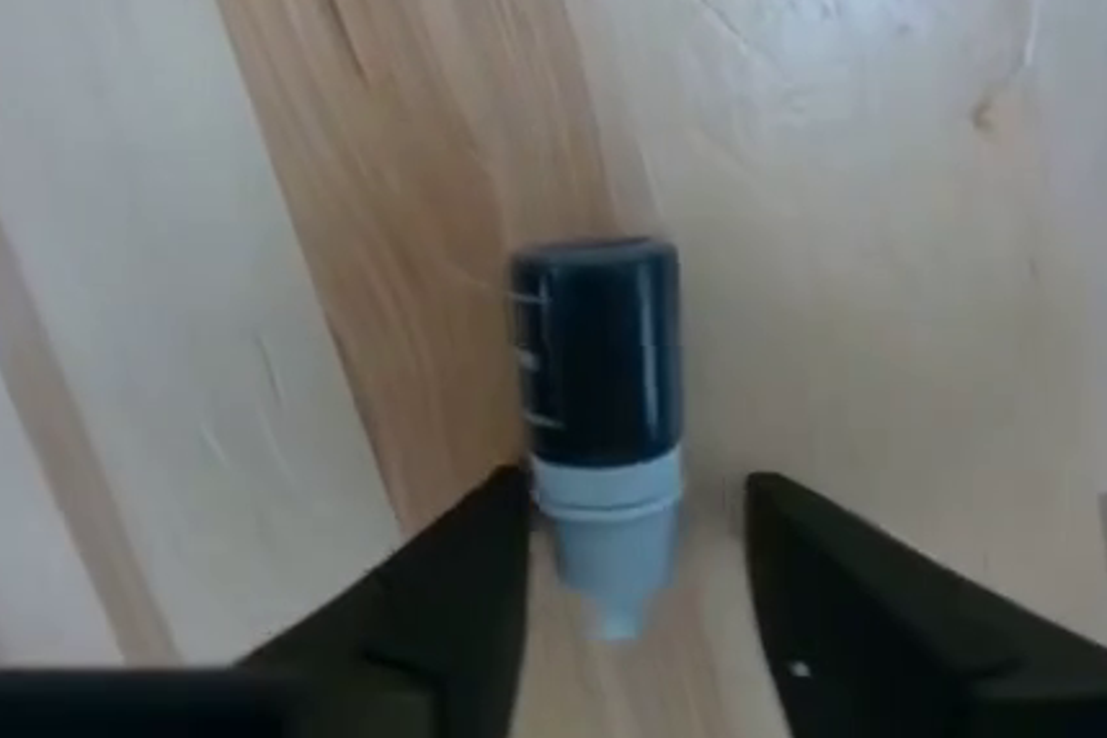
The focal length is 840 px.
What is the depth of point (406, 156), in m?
0.100
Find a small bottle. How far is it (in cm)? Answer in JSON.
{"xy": [597, 287], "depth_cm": 9.1}
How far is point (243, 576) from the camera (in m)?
0.112
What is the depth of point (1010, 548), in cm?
10.9
